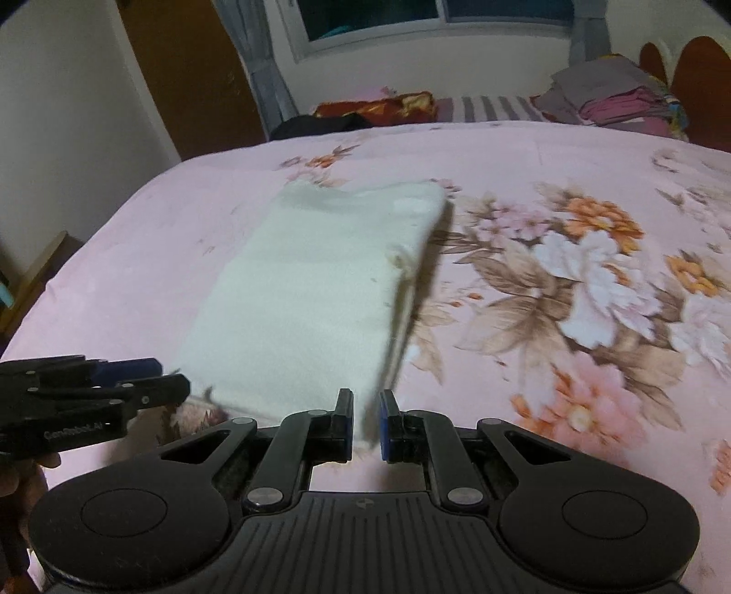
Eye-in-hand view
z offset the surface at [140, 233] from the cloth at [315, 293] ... 24.0 centimetres
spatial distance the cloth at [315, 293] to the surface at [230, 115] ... 222.0 centimetres
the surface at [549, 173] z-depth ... 35.6 centimetres
